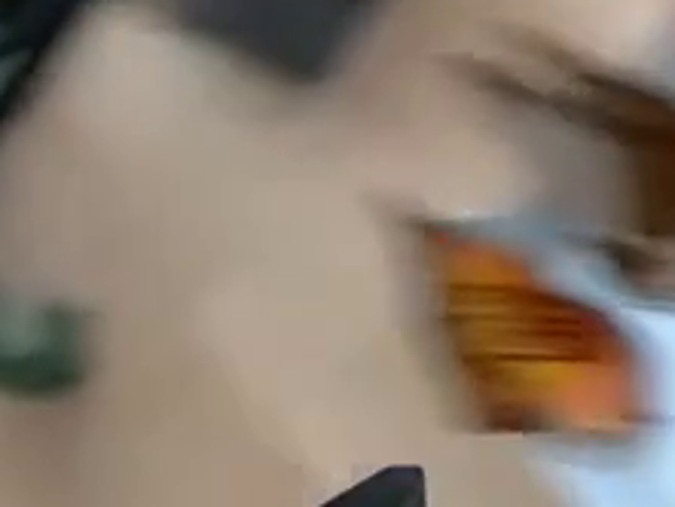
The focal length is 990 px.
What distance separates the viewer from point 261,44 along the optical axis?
1.646 feet

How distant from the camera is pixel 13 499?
0.574m

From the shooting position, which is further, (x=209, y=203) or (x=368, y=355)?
(x=209, y=203)

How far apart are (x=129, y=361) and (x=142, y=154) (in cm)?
11.5

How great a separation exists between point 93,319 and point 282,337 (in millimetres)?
133

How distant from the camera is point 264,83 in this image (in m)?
0.538

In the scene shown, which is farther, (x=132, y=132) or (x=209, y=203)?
(x=132, y=132)

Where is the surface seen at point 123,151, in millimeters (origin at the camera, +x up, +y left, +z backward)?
(55, 111, -593)

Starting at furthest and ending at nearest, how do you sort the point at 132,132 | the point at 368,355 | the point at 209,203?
the point at 132,132
the point at 209,203
the point at 368,355

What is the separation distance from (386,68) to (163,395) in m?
0.196

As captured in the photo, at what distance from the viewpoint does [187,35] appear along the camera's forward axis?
0.584 meters

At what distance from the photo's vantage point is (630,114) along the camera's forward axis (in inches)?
10.48

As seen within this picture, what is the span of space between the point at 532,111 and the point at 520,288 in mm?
55

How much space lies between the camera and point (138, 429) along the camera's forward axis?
530 millimetres

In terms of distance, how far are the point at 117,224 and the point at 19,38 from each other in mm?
143

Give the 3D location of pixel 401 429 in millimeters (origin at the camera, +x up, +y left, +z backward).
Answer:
(-76, -29, -431)

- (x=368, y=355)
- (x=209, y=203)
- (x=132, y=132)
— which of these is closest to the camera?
(x=368, y=355)

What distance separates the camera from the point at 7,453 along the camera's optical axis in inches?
23.12

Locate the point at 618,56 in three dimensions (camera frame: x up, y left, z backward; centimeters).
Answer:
(8.4, -11.8, -41.1)

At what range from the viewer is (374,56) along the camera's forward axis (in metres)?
0.496

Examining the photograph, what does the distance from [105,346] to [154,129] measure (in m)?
0.120

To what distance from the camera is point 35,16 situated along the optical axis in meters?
0.645
